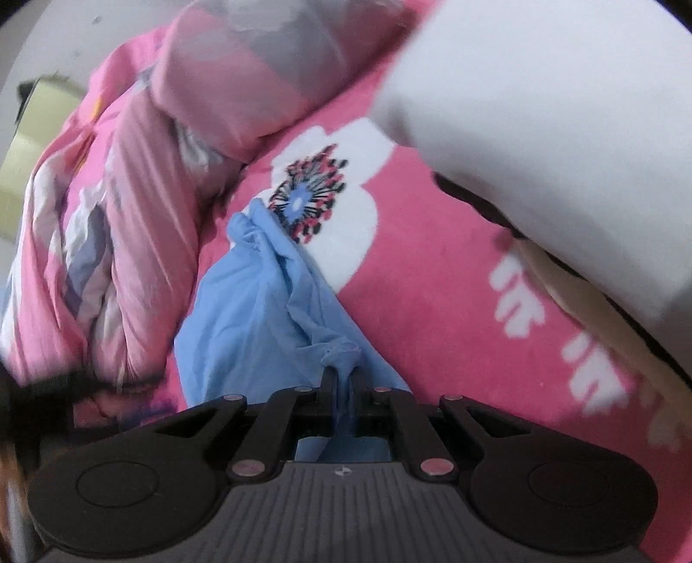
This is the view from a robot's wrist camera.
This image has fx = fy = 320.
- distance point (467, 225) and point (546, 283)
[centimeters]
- 5.5 cm
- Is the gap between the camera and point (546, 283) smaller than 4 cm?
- no
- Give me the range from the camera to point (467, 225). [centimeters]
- 14.6 cm
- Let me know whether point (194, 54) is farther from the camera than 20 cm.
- yes
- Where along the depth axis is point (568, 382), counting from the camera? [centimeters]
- 8.8 cm
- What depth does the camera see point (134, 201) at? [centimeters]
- 35.8 cm
